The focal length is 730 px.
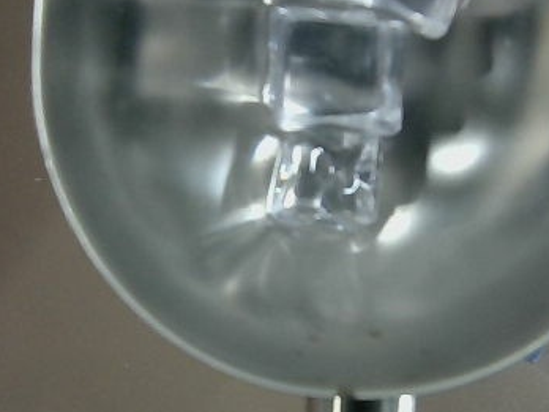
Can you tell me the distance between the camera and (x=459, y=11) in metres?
0.135

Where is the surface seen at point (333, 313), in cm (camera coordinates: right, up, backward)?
(1.0, -1.9, -12.5)

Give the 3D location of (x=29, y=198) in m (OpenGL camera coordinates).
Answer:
(-0.091, 0.003, -0.274)

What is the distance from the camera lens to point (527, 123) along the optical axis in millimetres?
130

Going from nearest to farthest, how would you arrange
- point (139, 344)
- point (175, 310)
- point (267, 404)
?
point (175, 310) < point (139, 344) < point (267, 404)

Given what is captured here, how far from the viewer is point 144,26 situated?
130mm

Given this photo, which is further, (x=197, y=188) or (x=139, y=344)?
(x=139, y=344)

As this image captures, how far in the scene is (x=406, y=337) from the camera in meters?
0.122

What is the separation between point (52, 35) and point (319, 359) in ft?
0.224

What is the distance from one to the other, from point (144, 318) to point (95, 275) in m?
0.180

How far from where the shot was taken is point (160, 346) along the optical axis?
0.991ft

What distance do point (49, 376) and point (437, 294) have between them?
0.699ft

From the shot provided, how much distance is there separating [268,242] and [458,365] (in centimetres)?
3.9

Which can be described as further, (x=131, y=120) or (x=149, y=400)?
(x=149, y=400)

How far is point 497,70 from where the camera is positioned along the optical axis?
0.436ft

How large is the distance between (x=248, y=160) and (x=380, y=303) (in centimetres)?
3.6

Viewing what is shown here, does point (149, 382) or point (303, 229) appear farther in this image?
point (149, 382)

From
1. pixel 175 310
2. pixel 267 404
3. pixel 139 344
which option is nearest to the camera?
pixel 175 310

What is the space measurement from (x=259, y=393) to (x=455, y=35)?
0.219 m

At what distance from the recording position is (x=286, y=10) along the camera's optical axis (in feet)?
0.446

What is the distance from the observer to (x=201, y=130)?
134 mm

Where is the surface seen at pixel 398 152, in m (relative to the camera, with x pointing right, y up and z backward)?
(0.023, 0.010, -0.136)

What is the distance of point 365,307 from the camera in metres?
0.126
